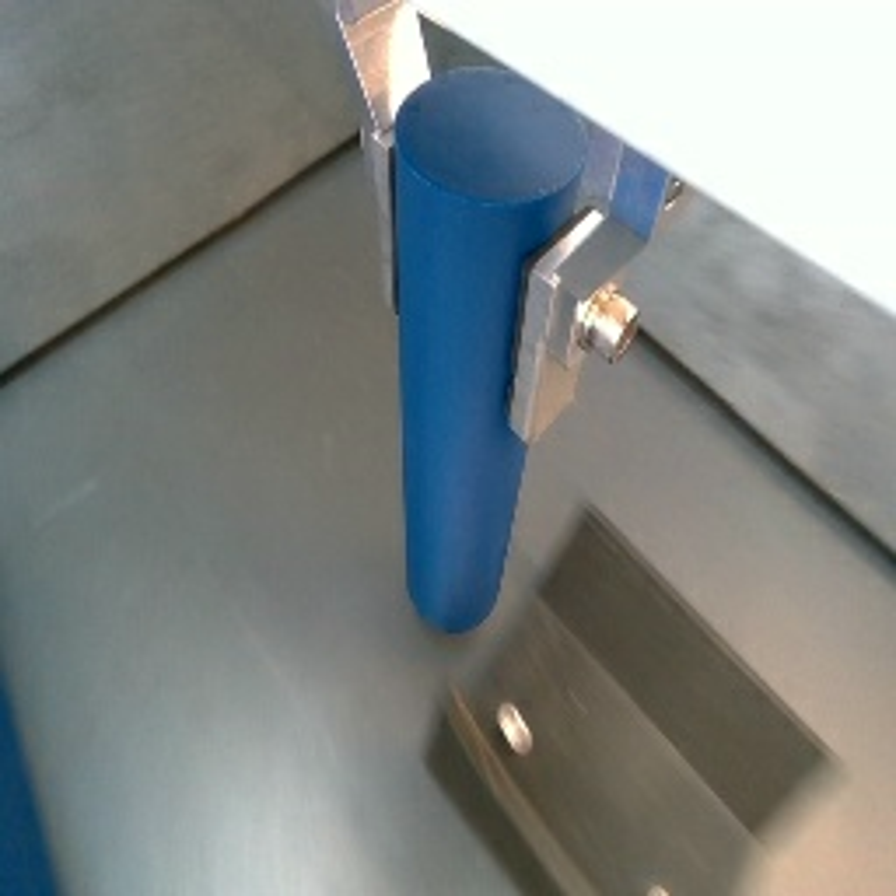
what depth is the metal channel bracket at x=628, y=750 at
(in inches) 9.1in
